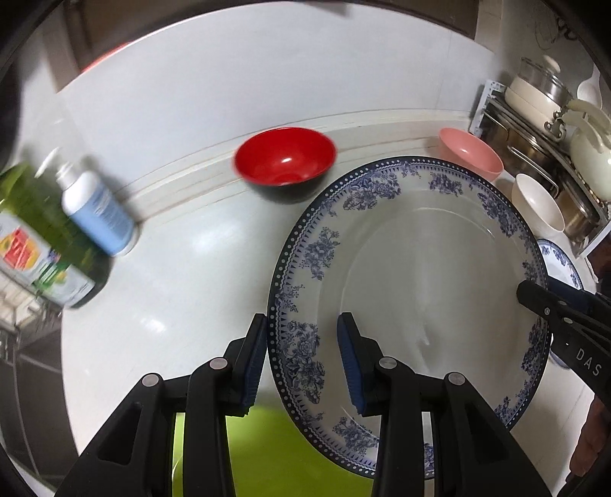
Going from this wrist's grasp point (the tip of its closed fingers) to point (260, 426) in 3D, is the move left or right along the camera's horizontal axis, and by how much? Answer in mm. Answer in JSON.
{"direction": "left", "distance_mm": 36}

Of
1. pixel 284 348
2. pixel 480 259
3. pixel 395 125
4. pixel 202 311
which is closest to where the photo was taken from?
pixel 284 348

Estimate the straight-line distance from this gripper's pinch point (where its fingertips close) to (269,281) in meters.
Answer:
0.115

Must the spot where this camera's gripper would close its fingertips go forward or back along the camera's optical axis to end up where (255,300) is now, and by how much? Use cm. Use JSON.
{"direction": "forward", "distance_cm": 9.9}

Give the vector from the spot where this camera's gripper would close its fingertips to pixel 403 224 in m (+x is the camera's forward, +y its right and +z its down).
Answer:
(0.009, 0.065, -0.057)

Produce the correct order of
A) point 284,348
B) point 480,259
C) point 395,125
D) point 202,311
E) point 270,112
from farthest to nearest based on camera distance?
point 395,125 → point 270,112 → point 202,311 → point 480,259 → point 284,348

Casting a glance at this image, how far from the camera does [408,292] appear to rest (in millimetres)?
129

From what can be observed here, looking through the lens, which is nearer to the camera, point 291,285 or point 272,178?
point 291,285

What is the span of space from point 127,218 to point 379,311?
1.066 ft

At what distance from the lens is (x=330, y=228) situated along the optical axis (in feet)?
0.427

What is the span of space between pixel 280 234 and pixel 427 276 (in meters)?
0.176

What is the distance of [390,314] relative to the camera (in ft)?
0.410

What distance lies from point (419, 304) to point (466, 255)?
0.052 meters

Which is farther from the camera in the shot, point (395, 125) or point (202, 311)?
point (395, 125)

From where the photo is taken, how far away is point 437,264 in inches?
5.26

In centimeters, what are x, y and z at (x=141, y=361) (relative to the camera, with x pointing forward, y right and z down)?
(19.5, -17.7, 11.1)

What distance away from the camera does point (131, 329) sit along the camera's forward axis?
21.4 centimetres

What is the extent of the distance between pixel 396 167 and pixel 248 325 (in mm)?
185

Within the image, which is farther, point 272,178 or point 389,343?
point 272,178

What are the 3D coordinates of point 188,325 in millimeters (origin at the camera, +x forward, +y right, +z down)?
(217, -119, 68)

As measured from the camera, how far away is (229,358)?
8.1 centimetres

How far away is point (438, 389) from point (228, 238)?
0.258m

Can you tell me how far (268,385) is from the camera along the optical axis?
0.186m

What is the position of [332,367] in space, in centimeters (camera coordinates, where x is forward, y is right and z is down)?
(11.0, 1.5, 5.4)

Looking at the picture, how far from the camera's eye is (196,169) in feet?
0.928

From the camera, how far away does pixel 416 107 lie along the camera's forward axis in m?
0.328

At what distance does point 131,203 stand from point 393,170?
33.6cm
